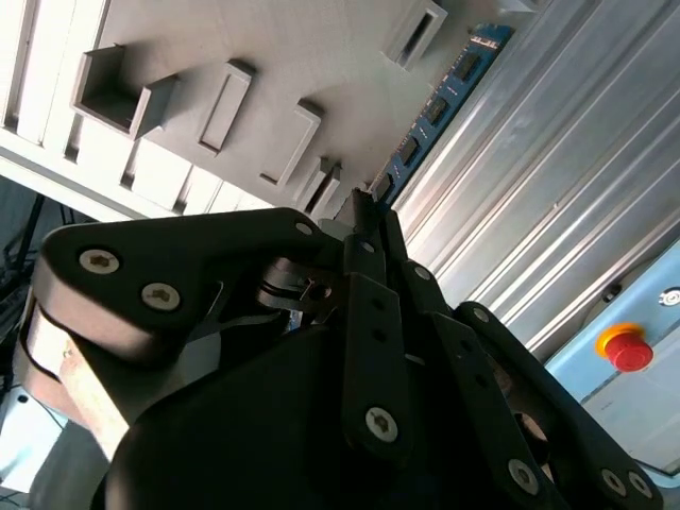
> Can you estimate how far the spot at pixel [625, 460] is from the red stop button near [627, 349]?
258 mm
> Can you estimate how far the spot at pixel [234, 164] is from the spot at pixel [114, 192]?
97 mm
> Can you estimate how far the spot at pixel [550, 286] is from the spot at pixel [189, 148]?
295 mm
